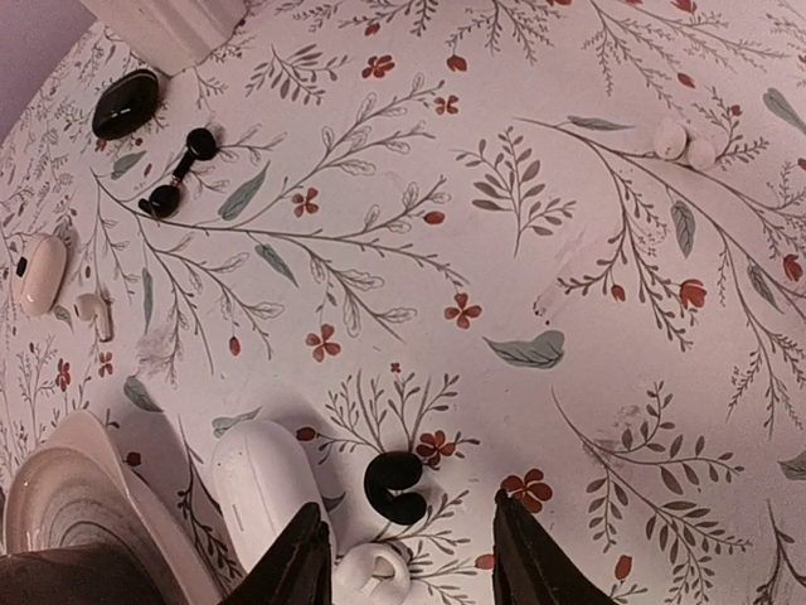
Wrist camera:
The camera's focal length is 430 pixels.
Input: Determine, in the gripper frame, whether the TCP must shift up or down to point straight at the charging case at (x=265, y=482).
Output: down
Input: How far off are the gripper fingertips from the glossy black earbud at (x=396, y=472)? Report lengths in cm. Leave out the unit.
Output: 4.2
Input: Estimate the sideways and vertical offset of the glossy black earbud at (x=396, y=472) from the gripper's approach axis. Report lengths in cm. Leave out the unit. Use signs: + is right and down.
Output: -0.4, 2.2
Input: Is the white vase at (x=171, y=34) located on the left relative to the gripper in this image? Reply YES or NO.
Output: YES.
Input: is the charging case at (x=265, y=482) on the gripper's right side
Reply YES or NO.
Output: NO.
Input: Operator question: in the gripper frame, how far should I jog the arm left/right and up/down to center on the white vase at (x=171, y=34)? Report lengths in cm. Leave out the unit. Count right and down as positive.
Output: -14.2, -14.8
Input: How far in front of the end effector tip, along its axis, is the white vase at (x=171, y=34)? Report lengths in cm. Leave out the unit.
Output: 18.8
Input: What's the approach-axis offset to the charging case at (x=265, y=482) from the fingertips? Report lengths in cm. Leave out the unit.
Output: 3.1
